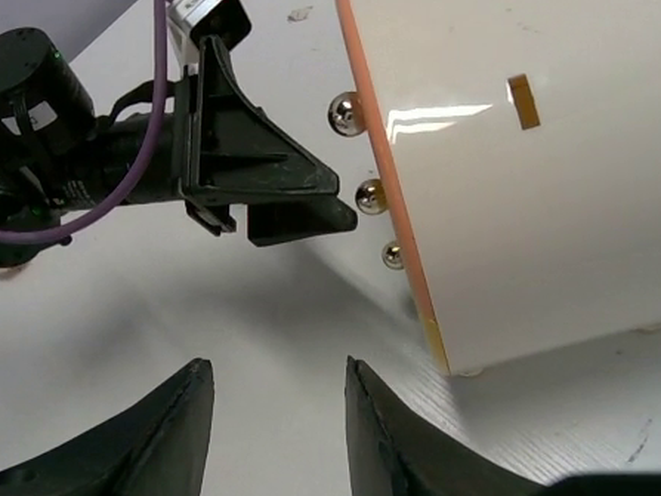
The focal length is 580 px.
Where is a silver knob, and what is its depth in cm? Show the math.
Location: (343, 114)
Endpoints: (339, 95), (350, 137)
Size in pixels = sqrt((350 - 339)^2 + (137 - 95)^2) = 43 px
Real size: about 2.2 cm
Distance from the camera = focal length * real size / size in pixels = 580 * 2.2 / 43 = 29.7 cm
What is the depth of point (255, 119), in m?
0.337
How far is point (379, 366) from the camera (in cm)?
46.2
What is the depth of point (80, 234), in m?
0.647
